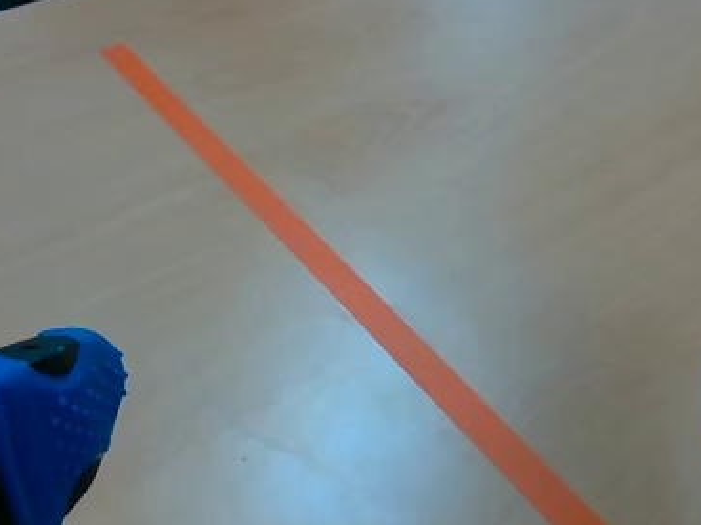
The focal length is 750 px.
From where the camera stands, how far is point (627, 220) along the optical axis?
426 millimetres

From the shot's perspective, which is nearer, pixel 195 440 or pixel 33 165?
pixel 195 440

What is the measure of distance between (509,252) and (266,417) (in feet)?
0.53

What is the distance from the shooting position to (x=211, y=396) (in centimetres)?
34.7

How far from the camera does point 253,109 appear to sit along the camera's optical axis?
1.586ft

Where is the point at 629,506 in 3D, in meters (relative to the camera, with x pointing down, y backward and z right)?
(0.105, -0.313, 0.120)

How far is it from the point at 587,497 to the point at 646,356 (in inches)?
3.39

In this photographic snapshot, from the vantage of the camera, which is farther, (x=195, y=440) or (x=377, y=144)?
(x=377, y=144)

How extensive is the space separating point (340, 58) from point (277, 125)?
8.0 cm

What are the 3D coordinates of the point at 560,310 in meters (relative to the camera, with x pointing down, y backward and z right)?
(0.025, -0.383, 0.108)

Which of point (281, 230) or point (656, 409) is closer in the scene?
point (656, 409)

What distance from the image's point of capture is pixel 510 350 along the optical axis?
0.37 metres

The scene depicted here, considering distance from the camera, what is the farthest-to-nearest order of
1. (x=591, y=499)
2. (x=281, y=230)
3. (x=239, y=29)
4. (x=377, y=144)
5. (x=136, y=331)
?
(x=239, y=29), (x=377, y=144), (x=281, y=230), (x=136, y=331), (x=591, y=499)

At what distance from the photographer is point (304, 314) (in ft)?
1.25

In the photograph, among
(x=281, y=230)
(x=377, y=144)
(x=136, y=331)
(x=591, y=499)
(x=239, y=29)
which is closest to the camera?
(x=591, y=499)

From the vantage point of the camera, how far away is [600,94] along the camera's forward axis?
1.650 ft

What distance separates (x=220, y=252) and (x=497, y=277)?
14.8 centimetres

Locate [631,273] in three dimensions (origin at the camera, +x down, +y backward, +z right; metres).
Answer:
(0.006, -0.400, 0.150)

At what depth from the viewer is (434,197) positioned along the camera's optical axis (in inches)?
17.13

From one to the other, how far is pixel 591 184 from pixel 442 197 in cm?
9.0

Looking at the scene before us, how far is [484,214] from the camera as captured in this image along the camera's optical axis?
0.43 metres

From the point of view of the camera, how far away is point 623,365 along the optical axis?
361mm

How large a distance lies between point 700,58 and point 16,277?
46.9 cm
